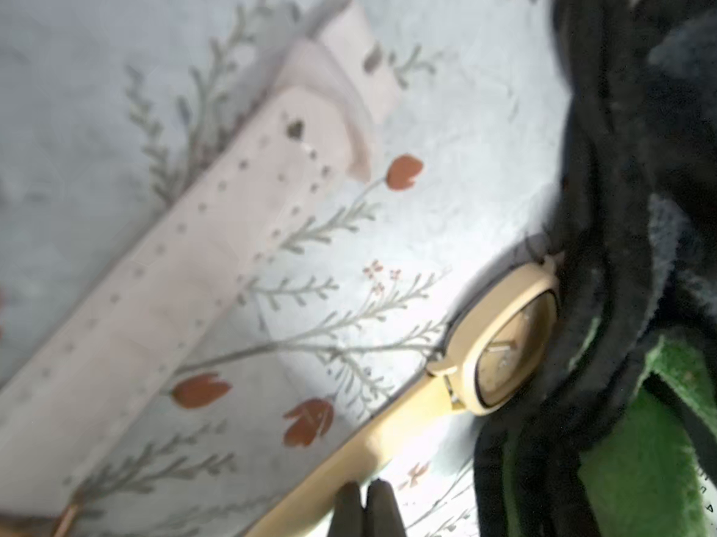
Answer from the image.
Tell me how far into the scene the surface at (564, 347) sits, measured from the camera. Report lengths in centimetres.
9.4 centimetres.
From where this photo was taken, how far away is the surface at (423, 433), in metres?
0.099 metres.
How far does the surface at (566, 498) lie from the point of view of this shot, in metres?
0.092 metres.
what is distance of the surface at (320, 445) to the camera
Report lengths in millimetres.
82 millimetres.
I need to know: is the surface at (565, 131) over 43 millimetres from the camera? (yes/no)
Yes.
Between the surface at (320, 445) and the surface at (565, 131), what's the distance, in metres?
0.076 metres.
